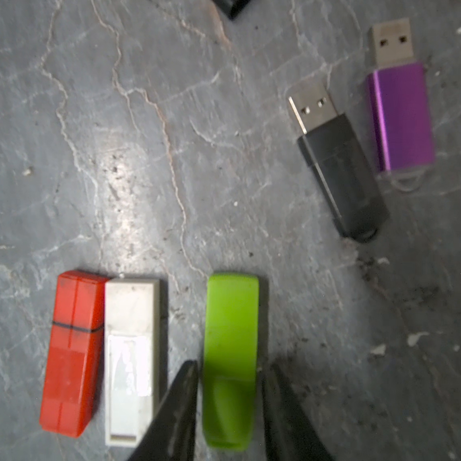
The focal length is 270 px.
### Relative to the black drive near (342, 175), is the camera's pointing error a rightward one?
no

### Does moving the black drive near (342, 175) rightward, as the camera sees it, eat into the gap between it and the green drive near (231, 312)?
no

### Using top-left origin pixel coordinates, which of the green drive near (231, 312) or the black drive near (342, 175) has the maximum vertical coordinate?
the green drive

